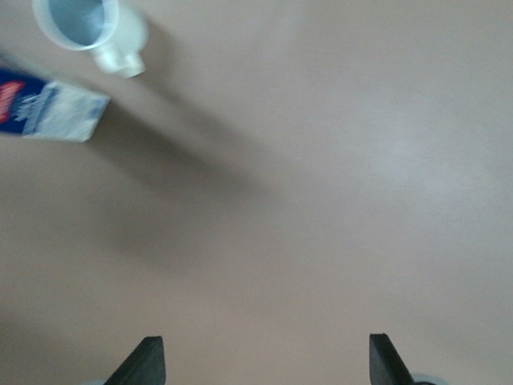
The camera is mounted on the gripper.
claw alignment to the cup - left: 192 millimeters, then up: 243 millimeters
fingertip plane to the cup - 271 millimeters
